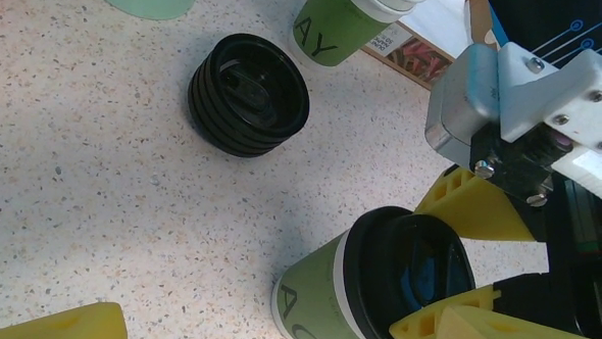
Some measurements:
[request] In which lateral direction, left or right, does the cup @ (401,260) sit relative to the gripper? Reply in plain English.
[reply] In the photo, the cup @ (401,260) is found to the right of the gripper.
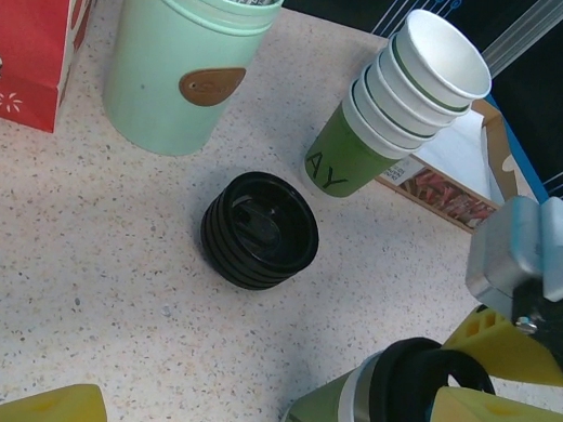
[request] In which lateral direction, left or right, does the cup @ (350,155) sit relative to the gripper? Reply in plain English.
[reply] In the photo, the cup @ (350,155) is found to the right of the gripper.
